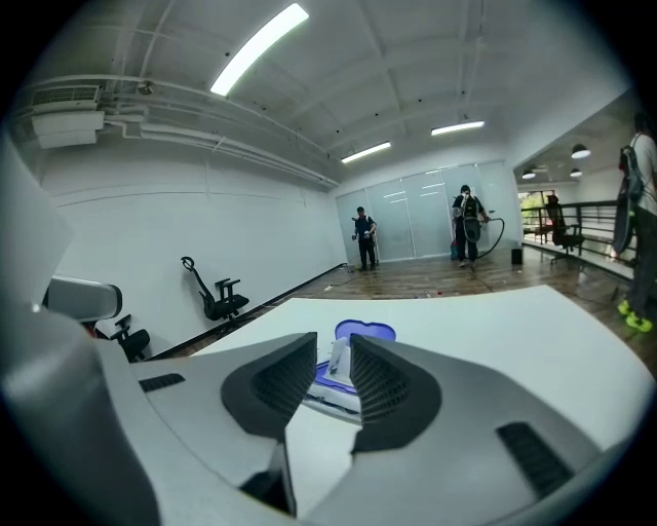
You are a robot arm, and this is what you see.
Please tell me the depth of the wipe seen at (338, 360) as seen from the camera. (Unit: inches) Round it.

8 in.

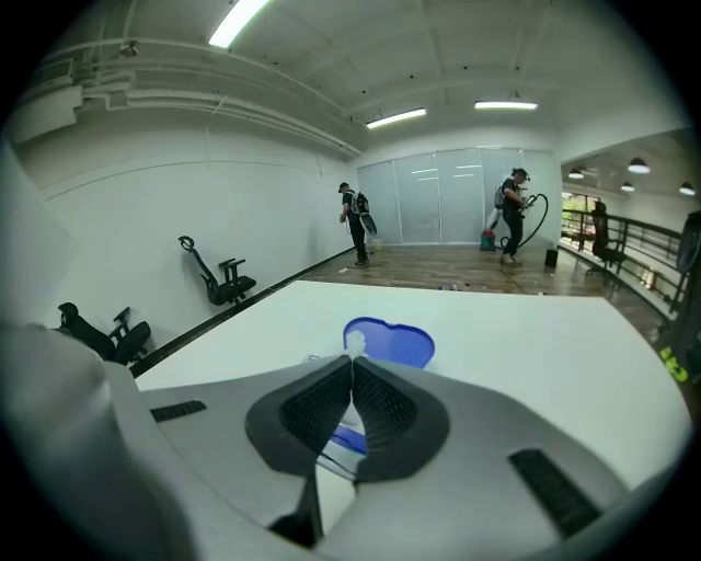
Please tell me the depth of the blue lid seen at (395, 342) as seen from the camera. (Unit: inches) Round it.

7 in.

